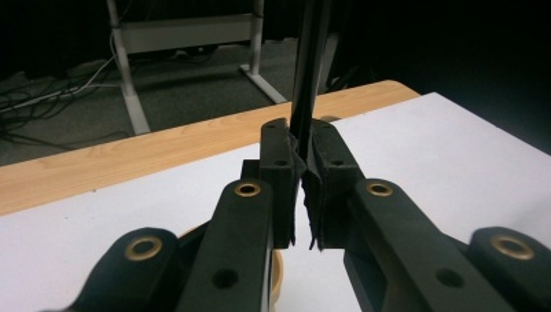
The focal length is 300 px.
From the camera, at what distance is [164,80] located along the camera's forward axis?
1794 millimetres

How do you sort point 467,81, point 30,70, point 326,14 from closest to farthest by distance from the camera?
point 326,14
point 467,81
point 30,70

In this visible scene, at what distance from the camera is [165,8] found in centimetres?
158.5

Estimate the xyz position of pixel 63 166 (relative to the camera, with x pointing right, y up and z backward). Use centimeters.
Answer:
(-25.2, -1.3, -35.2)

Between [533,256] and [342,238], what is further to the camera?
[342,238]

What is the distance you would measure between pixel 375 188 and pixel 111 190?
1.006 feet

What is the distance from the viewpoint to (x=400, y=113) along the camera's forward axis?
0.51 metres

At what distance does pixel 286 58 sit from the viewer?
2.24 meters

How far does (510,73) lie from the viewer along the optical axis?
0.78m

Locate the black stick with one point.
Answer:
(312, 68)

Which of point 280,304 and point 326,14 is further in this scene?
point 280,304

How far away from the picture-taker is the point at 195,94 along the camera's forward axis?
5.642ft

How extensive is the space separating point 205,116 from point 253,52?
532 millimetres

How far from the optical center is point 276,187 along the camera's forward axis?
0.272 ft

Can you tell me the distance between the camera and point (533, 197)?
1.269ft

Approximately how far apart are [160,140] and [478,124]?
1.712 ft

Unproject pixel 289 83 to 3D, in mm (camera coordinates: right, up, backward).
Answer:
(88, 470, -1930)

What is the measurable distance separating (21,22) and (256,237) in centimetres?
196.0
